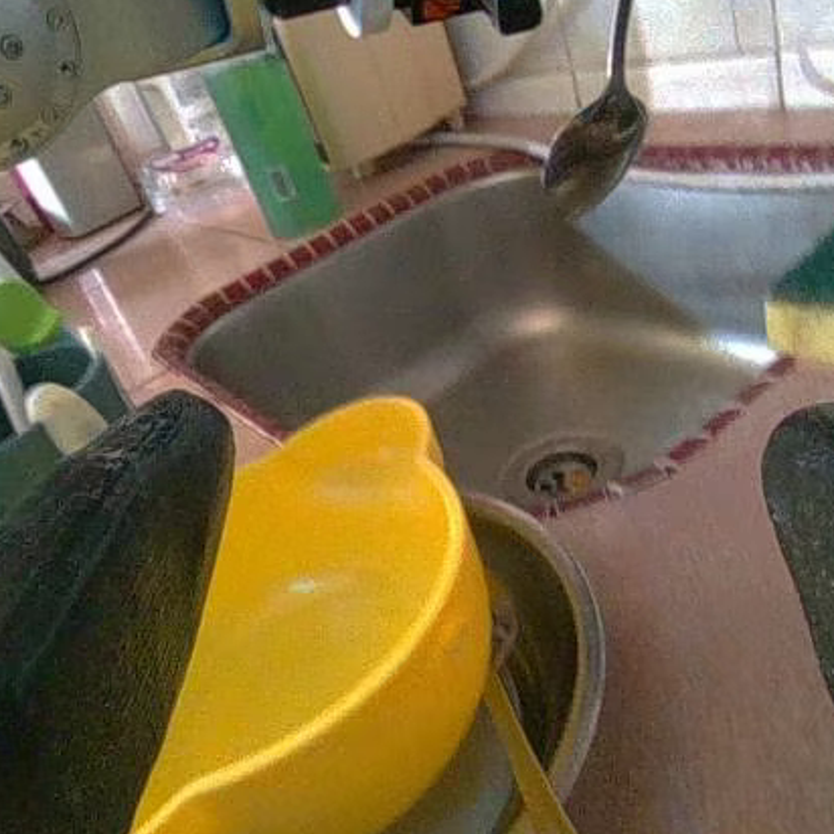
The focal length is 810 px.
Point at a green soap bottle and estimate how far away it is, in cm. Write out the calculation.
Pixel: (256, 96)
Endpoints: (241, 159), (311, 129)
Apparent span = sqrt((311 - 241)^2 + (159 - 129)^2) = 76 px
True span: about 5.8 cm
Depth = focal length * true span / apparent span = 810 * 5.8 / 76 = 61.8 cm
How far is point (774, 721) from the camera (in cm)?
18.1
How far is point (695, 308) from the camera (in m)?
0.563
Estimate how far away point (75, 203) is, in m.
0.909
